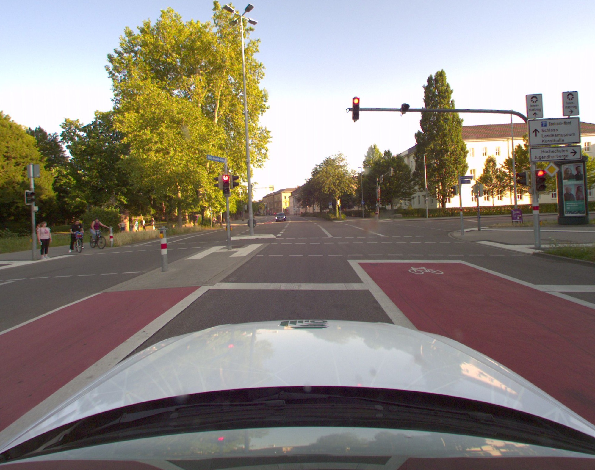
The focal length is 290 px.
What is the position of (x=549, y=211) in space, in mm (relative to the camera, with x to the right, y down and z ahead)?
(32935, -3067, 37351)

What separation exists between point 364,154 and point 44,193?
162ft

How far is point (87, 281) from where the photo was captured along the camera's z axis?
7.58 metres

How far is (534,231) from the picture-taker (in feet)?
54.4

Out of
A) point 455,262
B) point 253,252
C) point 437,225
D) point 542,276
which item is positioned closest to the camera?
point 542,276

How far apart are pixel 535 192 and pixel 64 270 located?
55.9m

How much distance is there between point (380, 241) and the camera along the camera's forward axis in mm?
14549

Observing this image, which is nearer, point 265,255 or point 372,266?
point 372,266

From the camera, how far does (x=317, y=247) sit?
40.0 feet

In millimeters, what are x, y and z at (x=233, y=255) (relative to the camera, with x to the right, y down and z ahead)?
(-2282, 718, 10481)

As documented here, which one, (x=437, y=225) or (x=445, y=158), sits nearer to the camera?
(x=437, y=225)

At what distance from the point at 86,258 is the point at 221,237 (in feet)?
27.7

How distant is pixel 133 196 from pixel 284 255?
53.2 m

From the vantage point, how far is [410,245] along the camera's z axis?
42.3ft

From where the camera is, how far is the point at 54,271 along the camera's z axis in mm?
9799

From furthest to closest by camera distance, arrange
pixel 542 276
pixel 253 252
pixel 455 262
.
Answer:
pixel 253 252 > pixel 455 262 > pixel 542 276

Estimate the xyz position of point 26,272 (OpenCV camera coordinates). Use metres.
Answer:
(-9.10, 1.23, 9.92)

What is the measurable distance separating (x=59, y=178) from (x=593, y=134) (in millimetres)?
90508

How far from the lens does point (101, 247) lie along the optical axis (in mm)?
17168

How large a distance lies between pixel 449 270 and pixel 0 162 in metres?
39.5

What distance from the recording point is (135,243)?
19.5m

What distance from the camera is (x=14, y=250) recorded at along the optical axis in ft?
57.4

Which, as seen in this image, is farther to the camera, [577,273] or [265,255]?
[265,255]
